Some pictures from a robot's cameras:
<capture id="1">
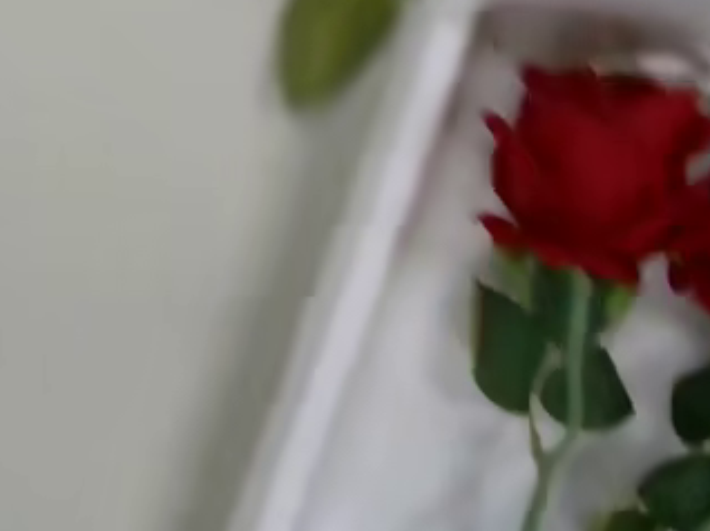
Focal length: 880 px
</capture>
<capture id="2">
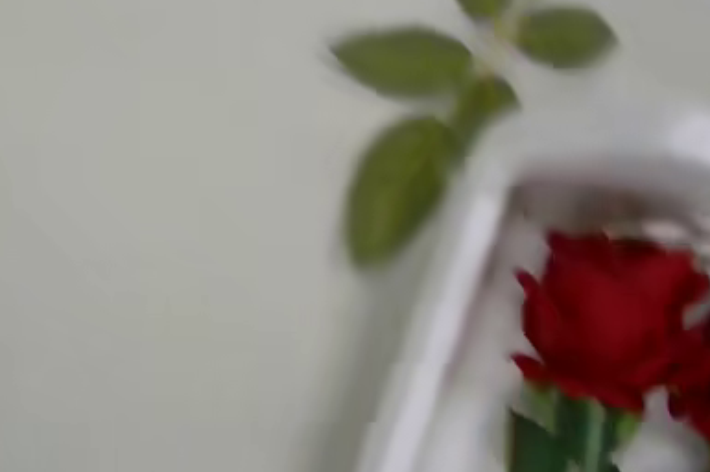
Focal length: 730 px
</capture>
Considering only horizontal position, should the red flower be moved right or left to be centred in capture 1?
Left.

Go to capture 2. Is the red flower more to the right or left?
Right.

